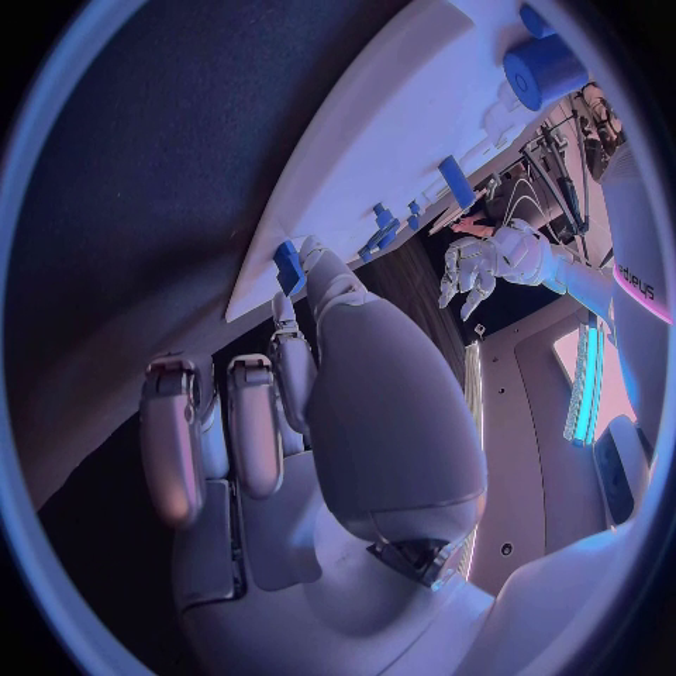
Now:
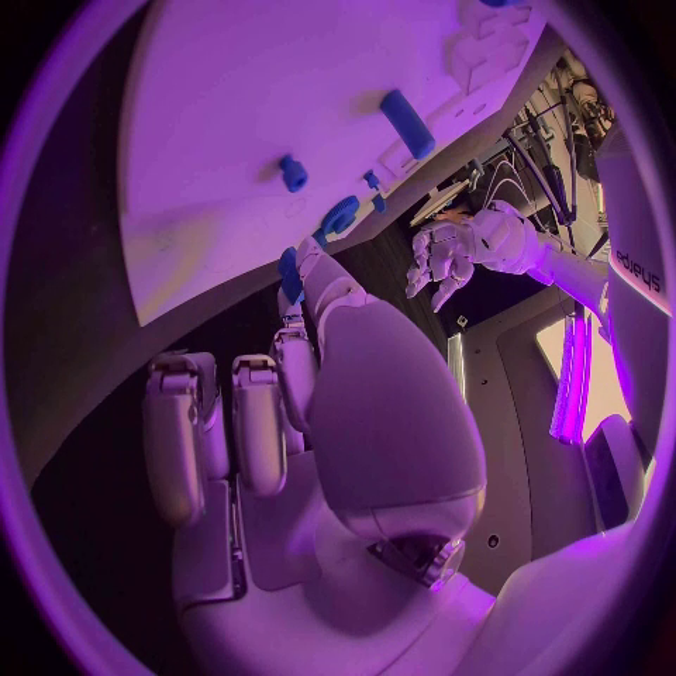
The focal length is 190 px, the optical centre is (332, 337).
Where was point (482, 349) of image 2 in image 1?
[499, 358]
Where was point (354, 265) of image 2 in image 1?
[377, 275]
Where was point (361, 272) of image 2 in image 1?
[383, 280]
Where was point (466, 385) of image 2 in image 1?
[483, 393]
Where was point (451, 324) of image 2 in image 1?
[468, 332]
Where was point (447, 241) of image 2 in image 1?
[473, 257]
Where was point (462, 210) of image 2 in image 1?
[479, 218]
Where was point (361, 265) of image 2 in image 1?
[383, 274]
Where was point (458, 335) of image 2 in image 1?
[475, 343]
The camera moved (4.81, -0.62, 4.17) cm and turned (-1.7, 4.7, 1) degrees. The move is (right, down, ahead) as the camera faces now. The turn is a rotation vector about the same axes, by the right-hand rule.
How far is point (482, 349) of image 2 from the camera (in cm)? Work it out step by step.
Match in image 1: (499, 358)
Lens distortion: too large to triangulate
Depth ≈ 227.0 cm
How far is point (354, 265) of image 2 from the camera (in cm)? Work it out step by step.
Match in image 1: (377, 275)
Lens distortion: too large to triangulate
Depth ≈ 113.9 cm
